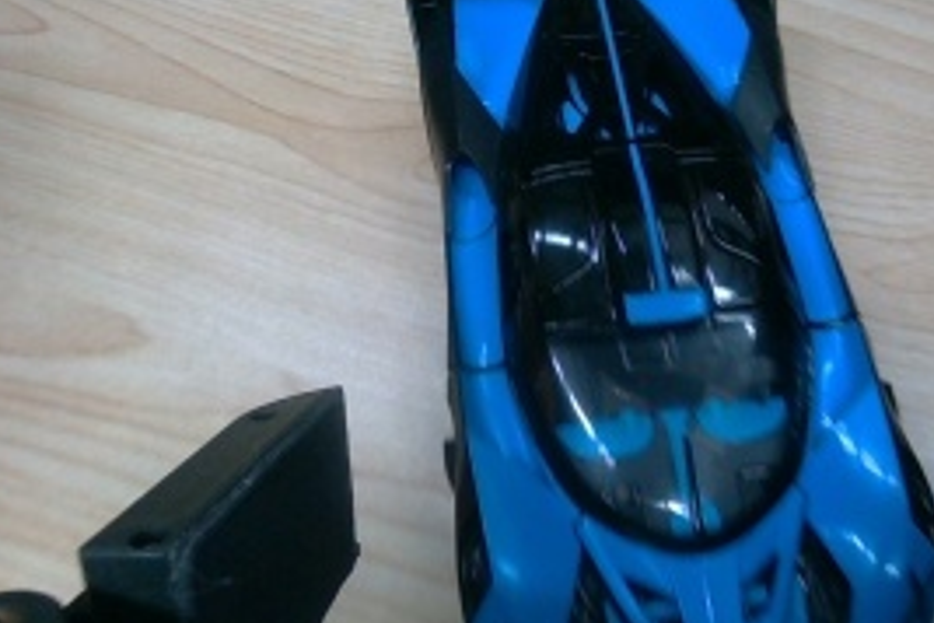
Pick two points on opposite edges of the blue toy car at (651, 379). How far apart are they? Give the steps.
Real size ≈ 6.2 cm
Endpoints: (453, 397), (868, 360)
Size in the image = √((868 − 453)² + (397 − 360)²) = 417 px
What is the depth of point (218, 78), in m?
0.17
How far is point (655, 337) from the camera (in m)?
0.11
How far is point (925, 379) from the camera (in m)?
0.14
